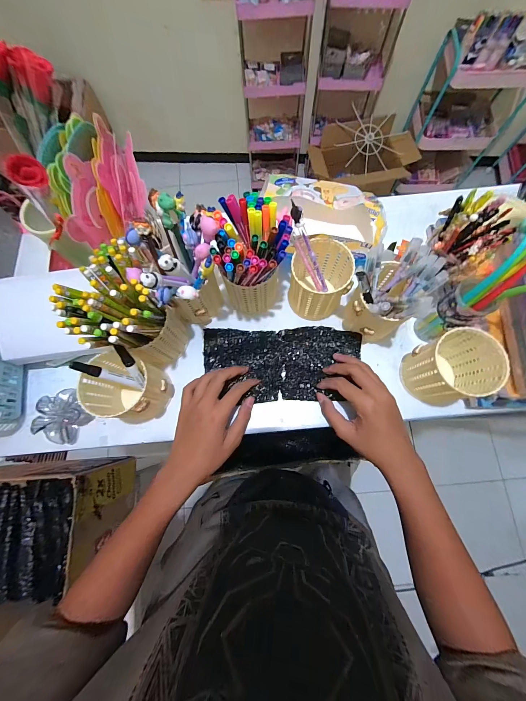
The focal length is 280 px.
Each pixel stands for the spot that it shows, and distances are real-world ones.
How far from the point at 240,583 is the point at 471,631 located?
27.0cm

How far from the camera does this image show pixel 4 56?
0.28m

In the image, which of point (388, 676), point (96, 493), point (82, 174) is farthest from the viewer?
point (96, 493)

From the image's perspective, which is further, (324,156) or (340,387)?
(324,156)

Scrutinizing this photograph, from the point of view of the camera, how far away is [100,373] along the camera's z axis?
13.57 inches

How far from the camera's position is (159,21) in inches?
51.89

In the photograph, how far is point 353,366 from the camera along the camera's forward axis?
0.39 m

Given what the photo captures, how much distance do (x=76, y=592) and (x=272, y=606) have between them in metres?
0.24

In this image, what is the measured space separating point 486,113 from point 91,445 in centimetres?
213.5

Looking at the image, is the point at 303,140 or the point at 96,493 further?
the point at 303,140

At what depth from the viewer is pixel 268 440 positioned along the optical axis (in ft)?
2.50

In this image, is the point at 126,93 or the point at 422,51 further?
the point at 126,93

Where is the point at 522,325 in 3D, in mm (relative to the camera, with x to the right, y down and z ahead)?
(320, -31, 339)

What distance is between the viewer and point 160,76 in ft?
4.90

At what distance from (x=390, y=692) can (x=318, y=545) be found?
0.536ft

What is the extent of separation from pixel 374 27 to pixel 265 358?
1.63 metres

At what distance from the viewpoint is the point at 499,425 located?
1397mm

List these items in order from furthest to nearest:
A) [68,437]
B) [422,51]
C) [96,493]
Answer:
[422,51] > [96,493] > [68,437]

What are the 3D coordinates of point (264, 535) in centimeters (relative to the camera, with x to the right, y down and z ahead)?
(0.3, 26.5, 39.5)

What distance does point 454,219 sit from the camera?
32.6 cm

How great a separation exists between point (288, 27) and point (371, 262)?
149.5cm

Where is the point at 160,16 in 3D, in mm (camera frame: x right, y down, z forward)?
(-488, -1587, 1308)

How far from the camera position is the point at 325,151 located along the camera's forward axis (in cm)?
144.7
